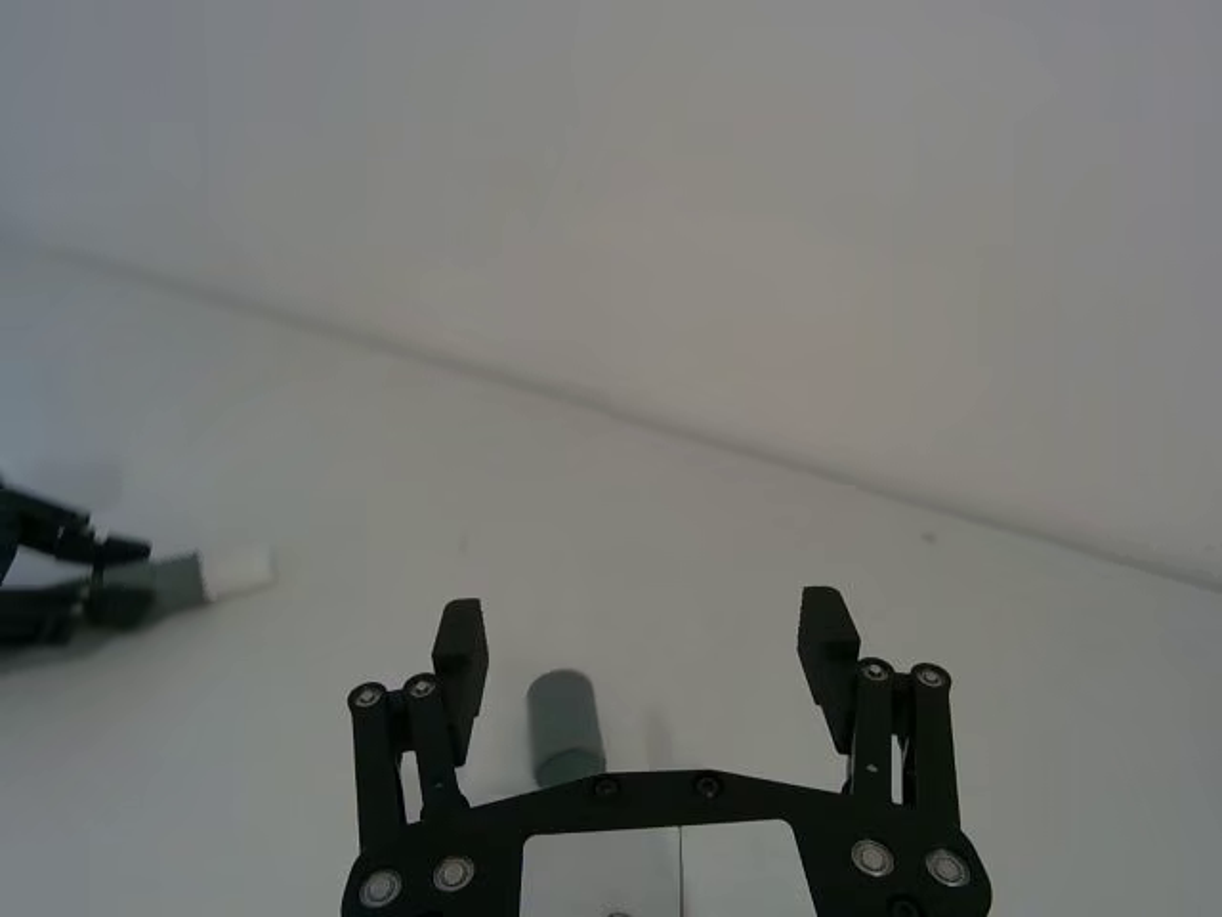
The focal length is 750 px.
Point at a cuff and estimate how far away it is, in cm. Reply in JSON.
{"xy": [560, 721], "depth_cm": 27.6}
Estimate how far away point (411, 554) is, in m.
0.373
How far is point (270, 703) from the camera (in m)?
0.296
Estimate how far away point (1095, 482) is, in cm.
45.0
